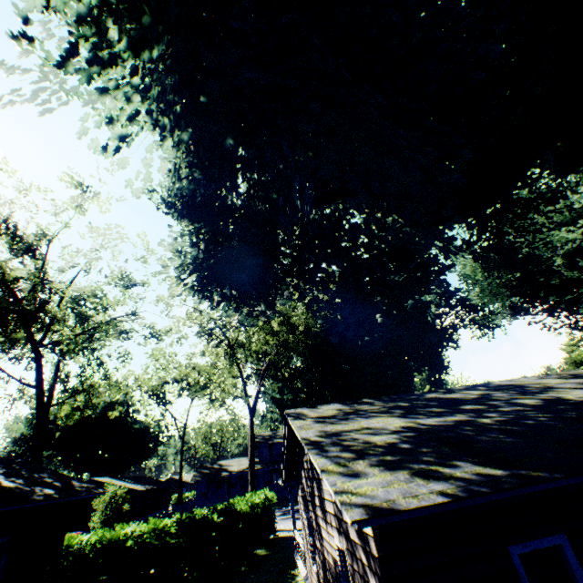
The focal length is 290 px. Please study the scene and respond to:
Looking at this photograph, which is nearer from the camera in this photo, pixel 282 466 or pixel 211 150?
pixel 211 150

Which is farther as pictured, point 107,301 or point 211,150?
point 107,301

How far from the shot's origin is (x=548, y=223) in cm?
1253

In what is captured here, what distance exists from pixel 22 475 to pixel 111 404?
55092 mm

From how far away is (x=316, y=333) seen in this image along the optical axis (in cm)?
4291

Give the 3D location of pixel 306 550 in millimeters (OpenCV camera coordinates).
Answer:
(599, 10328, 11617)

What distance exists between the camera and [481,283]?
30375mm

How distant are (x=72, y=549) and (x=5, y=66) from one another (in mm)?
26999

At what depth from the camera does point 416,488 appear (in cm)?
398

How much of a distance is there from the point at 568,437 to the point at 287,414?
22.1 feet

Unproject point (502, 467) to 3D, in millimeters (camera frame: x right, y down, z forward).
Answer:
(3114, 2603, 4305)

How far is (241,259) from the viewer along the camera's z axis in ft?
24.5

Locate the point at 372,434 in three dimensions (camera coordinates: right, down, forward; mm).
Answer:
(1806, 3194, 6531)

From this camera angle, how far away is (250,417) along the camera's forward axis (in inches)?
1113

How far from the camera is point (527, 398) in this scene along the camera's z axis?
26.8 feet

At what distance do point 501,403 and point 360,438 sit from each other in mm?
4582

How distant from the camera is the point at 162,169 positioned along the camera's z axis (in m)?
8.34

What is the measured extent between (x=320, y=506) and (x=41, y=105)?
41.3ft

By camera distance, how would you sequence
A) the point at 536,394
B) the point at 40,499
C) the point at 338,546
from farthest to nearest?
the point at 40,499 → the point at 536,394 → the point at 338,546

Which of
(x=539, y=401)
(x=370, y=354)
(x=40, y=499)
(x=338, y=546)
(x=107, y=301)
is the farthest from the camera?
(x=370, y=354)

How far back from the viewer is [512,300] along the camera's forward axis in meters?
30.1

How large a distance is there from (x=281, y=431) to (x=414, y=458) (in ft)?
181

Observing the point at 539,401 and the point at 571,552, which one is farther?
the point at 539,401
